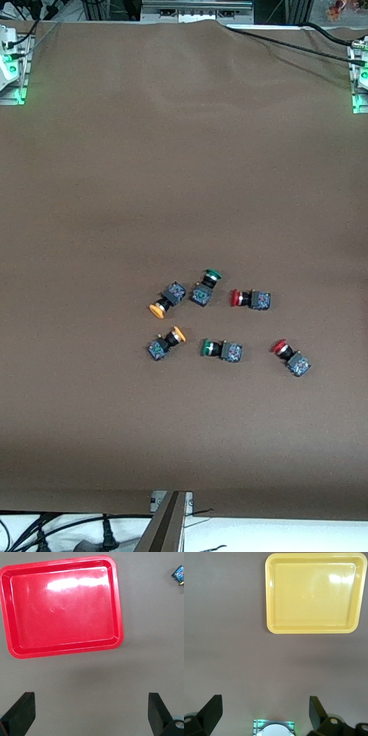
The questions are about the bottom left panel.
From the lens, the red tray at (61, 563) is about 524 mm away.
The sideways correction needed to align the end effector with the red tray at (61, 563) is 108 mm left.
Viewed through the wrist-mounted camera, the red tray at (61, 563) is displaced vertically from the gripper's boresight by 196 mm up.
